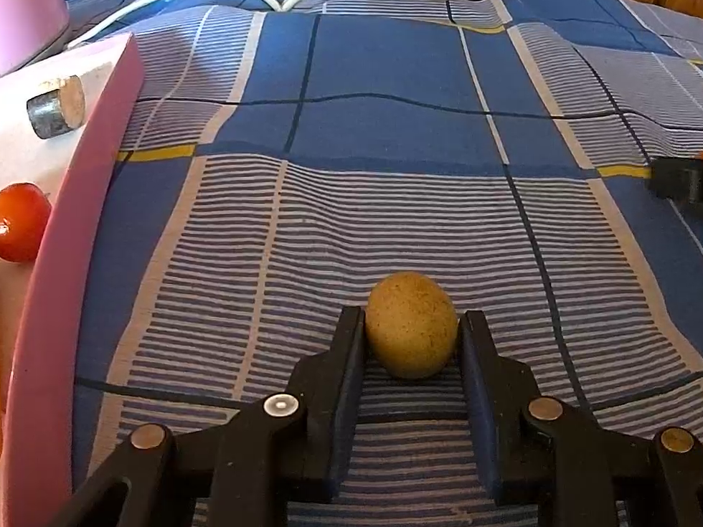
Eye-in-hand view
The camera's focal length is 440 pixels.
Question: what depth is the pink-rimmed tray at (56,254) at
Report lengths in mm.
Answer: The camera is 99 millimeters from the pink-rimmed tray at (56,254).

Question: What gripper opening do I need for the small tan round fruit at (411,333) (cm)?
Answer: Around 2.4 centimeters across.

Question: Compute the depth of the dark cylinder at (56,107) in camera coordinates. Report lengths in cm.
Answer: 16.2 centimeters from the camera.

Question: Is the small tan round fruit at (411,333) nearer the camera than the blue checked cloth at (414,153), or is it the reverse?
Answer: Closer: the small tan round fruit

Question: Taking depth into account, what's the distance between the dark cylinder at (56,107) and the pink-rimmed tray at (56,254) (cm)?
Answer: roughly 11.4 centimeters

